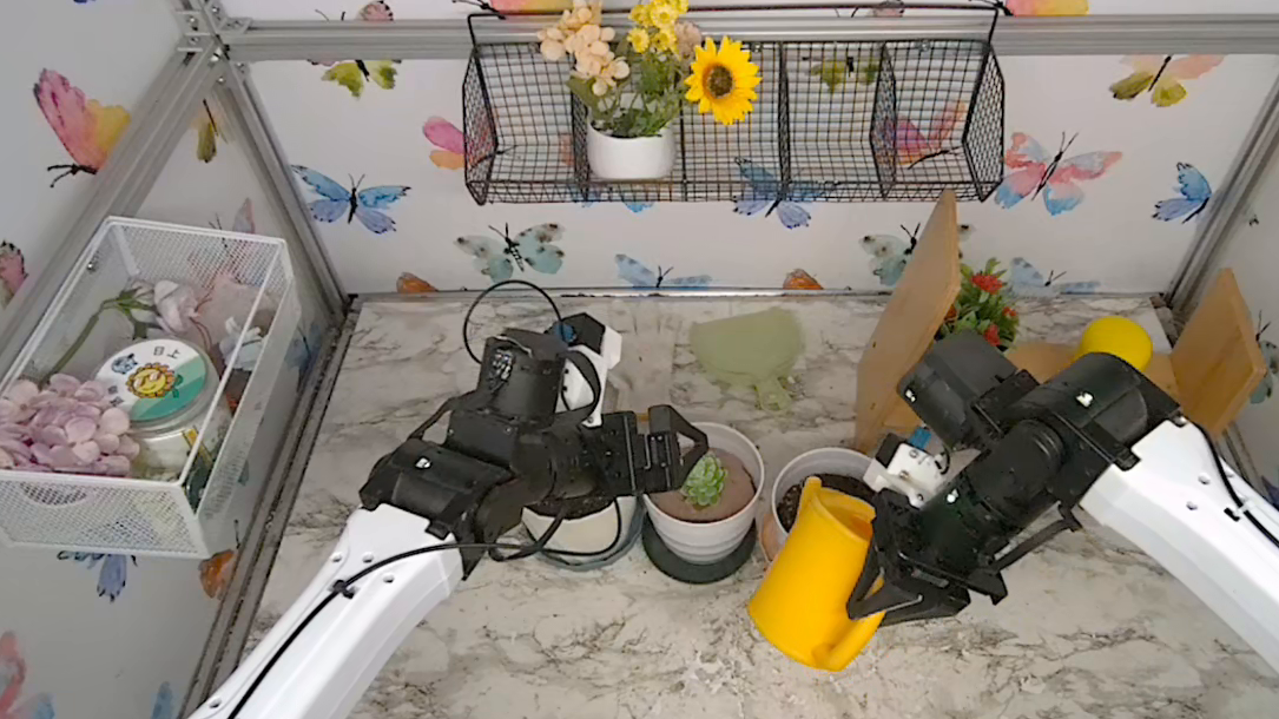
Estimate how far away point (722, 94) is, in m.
0.83
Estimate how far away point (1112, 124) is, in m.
1.05
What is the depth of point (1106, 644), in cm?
92.2
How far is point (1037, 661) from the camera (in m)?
0.91
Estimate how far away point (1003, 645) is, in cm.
92.2
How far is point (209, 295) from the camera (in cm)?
80.2
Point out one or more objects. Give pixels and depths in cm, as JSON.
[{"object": "green pot red flowers", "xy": [984, 308], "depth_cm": 96.3}, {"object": "white wire mesh basket", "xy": [139, 423], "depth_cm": 64.8}, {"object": "white pot artificial flowers", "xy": [633, 77], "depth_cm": 87.7}, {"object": "dark green pot saucer", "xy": [683, 569], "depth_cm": 96.0}, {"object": "green leaf-shaped dish", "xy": [759, 350], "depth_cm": 118.3}]
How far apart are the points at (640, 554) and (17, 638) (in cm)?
54.8
